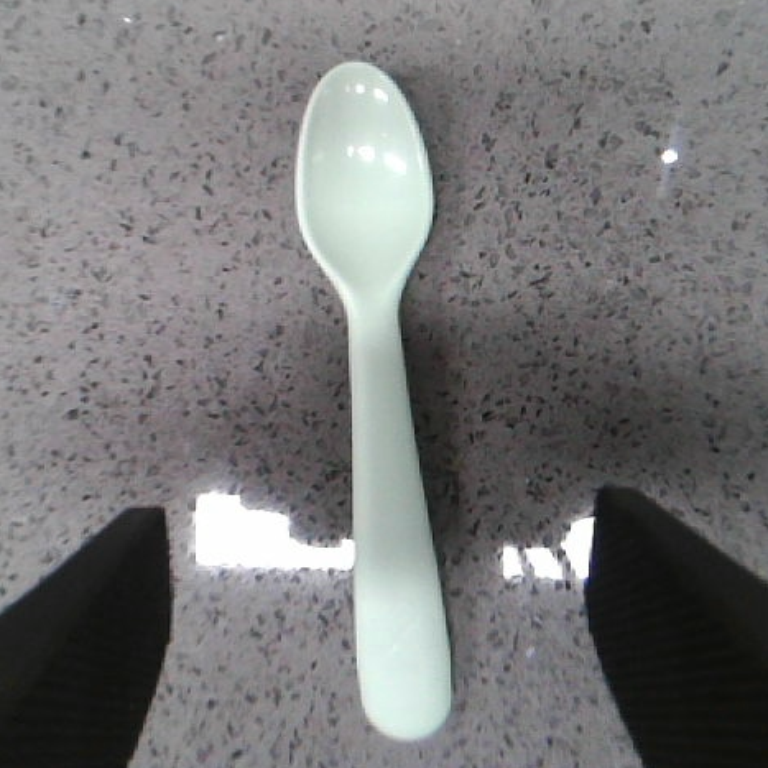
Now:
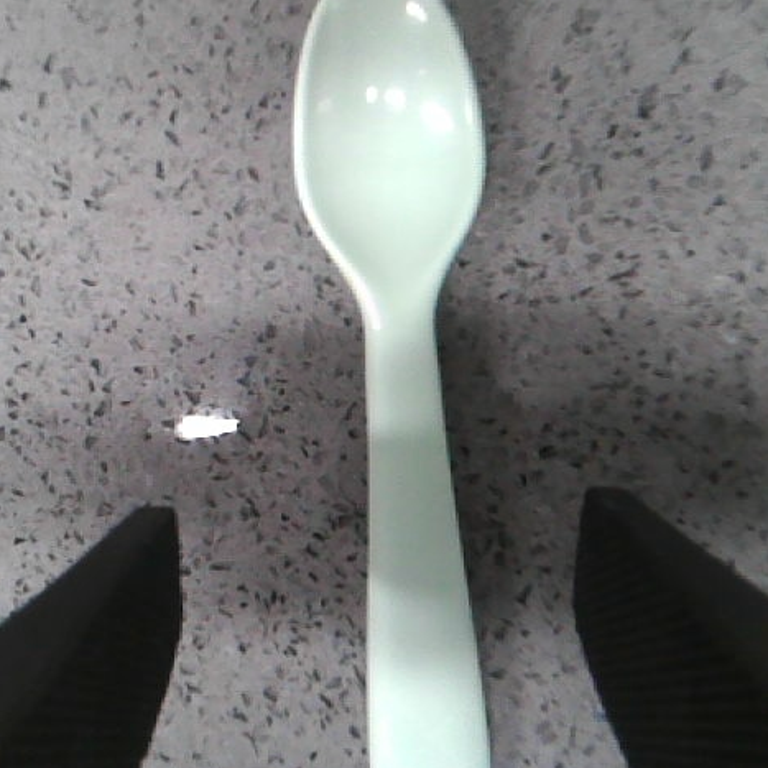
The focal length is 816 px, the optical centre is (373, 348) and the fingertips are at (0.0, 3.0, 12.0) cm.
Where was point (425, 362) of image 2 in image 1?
[393, 350]
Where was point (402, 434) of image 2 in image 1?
[377, 406]
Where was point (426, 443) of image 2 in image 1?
[396, 412]
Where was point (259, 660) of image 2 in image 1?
[270, 587]
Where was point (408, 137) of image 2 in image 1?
[377, 182]
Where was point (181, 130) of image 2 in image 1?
[214, 185]
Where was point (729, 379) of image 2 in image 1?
[621, 356]
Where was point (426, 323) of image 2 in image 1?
[393, 320]
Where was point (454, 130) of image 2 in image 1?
[411, 177]
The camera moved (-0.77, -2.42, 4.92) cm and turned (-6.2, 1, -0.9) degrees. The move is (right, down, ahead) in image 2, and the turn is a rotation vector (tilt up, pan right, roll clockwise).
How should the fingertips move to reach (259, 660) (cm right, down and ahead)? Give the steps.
Match in image 1: (270, 587)
Lens distortion: small
Corrected for the turn = (270, 587) rotated by (6.2, -1, 0.9) degrees = (255, 492)
Disparity in y = 492 − 660 = -168 px
Pixels from centre = 492 − 348 = 144 px
Depth = (focal length × move down − pixels from centre × move ahead) / disparity = (816 × (-2.42) − 144 × 4.92) / (-168) = (-1974.72 − 708.48) / (-168) = -2683.2 / (-168) = 16.0 cm
Right of the camera = (x − centre x) × depth / focal length = (259 − 373) × 16.0 / 816 = -2.2 cm
Down from the camera = (y − centre y) × depth / focal length = (660 − 348) × 16.0 / 816 = 6.1 cm
Offset = (right, down, depth) − fingertips = (-2.2, 6.1, 16.0) − (0.0, 3.0, 12.0) = (-2.2, 3.1, 4.0) cm
Is that point where the fingertips would close? no
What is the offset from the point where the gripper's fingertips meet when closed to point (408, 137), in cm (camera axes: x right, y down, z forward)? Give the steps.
Match in image 1: (377, 182)
Lens distortion: small
Corrected for the turn = (377, 182) rotated by (6.2, -1, 0.9) degrees = (366, 88)
Disparity in y = 88 − 137 = -49 px
Pixels from centre = 88 − 348 = -260 px
Depth = (focal length × move down − pixels from centre × move ahead) / disparity = (816 × (-2.42) − (-260) × 4.92) / (-49) = (-1974.72 − (-1279.2)) / (-49) = -695.52 / (-49) = 14.2 cm
Right of the camera = (x − centre x) × depth / focal length = (408 − 373) × 14.2 / 816 = 0.6 cm
Down from the camera = (y − centre y) × depth / focal length = (137 − 348) × 14.2 / 816 = -3.7 cm
Offset = (right, down, depth) − fingertips = (0.6, -3.7, 14.2) − (0.0, 3.0, 12.0) = (0.6, -6.7, 2.2) cm
Is that point where the fingertips would close? no
